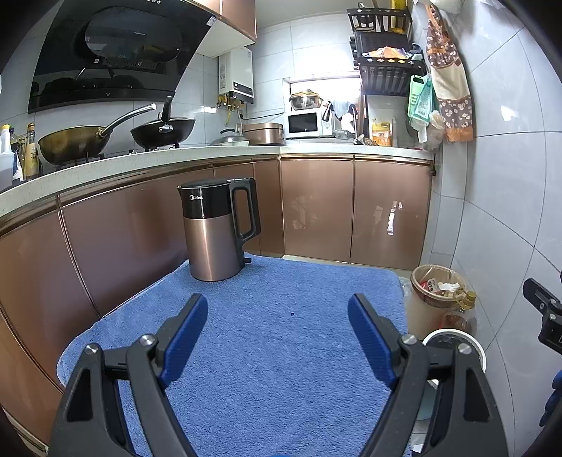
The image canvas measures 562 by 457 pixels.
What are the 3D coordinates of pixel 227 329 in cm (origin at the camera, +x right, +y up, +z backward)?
(-9.2, -16.8, -35.8)

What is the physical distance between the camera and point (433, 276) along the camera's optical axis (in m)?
0.81

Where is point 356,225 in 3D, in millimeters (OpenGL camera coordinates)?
(461, 63, -1204)

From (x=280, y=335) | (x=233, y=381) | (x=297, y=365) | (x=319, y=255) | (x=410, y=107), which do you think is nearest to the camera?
(x=233, y=381)

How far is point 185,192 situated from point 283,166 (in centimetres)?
89.3

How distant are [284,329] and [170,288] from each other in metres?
0.32

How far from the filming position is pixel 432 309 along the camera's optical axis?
2.145 feet

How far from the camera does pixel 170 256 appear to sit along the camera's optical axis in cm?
62.4

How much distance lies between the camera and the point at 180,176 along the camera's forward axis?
0.62m

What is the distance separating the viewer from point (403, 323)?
324 mm

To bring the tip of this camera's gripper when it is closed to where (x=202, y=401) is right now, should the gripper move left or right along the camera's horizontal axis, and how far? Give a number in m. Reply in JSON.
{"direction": "left", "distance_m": 0.102}

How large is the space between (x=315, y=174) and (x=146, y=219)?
94.4 cm

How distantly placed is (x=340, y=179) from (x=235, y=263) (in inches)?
33.65

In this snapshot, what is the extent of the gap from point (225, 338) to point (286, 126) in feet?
5.72

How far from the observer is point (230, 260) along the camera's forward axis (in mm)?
533

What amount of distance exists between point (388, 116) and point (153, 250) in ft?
5.62

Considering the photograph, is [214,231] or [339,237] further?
[339,237]

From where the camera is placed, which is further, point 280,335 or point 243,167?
point 243,167

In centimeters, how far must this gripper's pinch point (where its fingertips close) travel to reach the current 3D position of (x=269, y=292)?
34.7

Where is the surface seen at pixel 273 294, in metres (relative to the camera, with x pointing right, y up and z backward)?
(-0.009, -0.126, -0.458)

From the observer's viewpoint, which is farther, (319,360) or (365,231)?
(365,231)

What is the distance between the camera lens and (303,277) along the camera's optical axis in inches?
20.30

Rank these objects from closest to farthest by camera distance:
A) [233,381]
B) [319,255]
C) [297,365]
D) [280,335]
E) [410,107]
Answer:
[233,381], [297,365], [280,335], [410,107], [319,255]

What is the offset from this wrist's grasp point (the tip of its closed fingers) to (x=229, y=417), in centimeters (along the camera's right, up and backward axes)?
(-6.1, -19.3, -6.5)

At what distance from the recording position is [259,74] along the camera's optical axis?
156.5 cm

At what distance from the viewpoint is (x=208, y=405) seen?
210 mm

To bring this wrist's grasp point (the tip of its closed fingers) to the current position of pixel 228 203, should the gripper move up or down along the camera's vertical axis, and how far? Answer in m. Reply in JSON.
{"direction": "up", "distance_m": 0.114}
